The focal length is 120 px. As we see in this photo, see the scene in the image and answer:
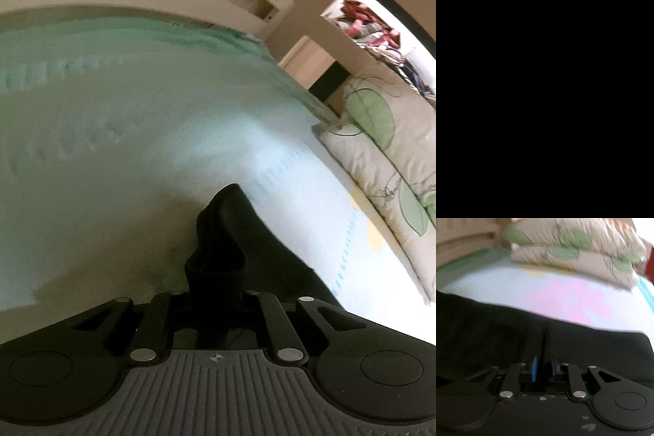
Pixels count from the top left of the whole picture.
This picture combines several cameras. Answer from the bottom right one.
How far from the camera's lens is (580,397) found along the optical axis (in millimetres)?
52

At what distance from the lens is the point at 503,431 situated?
32 millimetres

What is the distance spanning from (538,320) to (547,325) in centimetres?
1.6

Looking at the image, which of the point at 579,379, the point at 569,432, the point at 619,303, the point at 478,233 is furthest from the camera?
the point at 478,233

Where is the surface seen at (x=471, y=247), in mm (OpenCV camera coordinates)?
(-512, -567, 626)

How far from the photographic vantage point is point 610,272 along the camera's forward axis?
424 mm

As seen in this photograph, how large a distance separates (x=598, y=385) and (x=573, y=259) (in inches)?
19.92

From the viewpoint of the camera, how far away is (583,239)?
387 millimetres

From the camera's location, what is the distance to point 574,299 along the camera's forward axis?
31.9cm

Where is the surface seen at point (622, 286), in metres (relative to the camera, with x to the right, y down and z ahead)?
(0.344, -0.180, 0.448)

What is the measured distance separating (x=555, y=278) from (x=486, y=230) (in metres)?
0.80

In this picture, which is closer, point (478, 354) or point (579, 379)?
point (579, 379)

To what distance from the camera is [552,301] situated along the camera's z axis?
0.30 m

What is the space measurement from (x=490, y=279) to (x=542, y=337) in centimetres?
35.5

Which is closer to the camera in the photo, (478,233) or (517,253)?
(517,253)

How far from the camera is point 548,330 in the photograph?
179 millimetres

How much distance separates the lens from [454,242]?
490 mm
